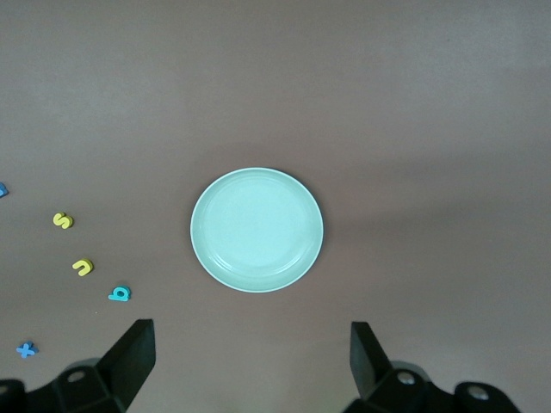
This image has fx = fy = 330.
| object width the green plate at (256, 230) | 0.199 m |
